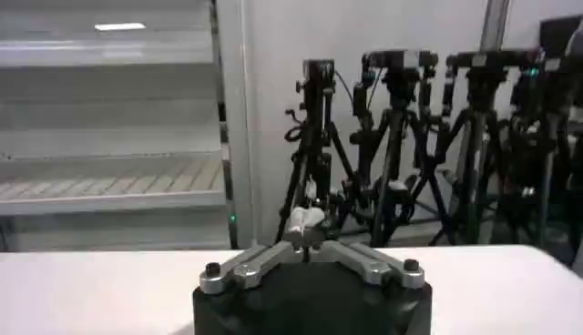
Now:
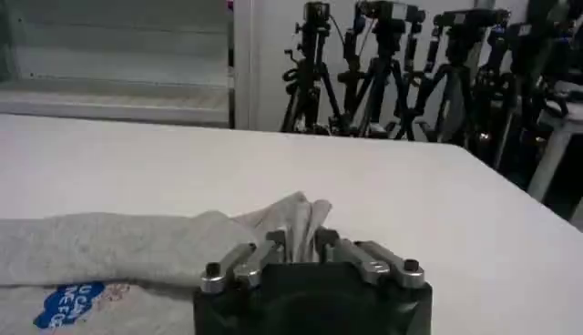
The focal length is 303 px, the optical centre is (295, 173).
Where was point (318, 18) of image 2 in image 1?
[323, 80]
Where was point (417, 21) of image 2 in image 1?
[429, 65]
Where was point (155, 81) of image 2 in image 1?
[144, 152]
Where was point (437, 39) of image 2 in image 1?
[452, 81]
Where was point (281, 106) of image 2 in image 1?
[284, 163]
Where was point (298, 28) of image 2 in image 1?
[299, 87]
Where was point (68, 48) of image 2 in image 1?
[48, 127]
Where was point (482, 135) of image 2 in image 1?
[525, 190]
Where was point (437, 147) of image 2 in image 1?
[509, 254]
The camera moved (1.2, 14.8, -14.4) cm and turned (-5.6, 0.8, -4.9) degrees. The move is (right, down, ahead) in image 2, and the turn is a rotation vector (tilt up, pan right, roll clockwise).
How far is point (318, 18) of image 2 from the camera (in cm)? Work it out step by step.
Match in image 1: (323, 80)
Lens distortion: small
Without the rotation = (323, 80) rotated by (5.6, -0.8, 4.9) degrees = (329, 49)
Disparity in y = 49 - 18 = 31 px
Pixels from centre = 49 - 173 = -124 px
Depth = (focal length · move down - pixels from centre · move ahead) / disparity = (303 · 14.8 - (-124) · (-14.4)) / 31 = (4484.4 - 1785.6) / 31 = 2698.8 / 31 = 87.1 cm
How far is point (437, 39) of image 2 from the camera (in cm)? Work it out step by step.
Match in image 1: (452, 81)
Lens distortion: small
Without the rotation = (452, 81) rotated by (5.6, -0.8, 4.9) degrees = (460, 63)
Disparity in y = 63 - 39 = 24 px
Pixels from centre = 63 - 173 = -110 px
Depth = (focal length · move down - pixels from centre · move ahead) / disparity = (303 · 14.8 - (-110) · (-14.4)) / 24 = (4484.4 - 1584) / 24 = 2900.4 / 24 = 120.9 cm
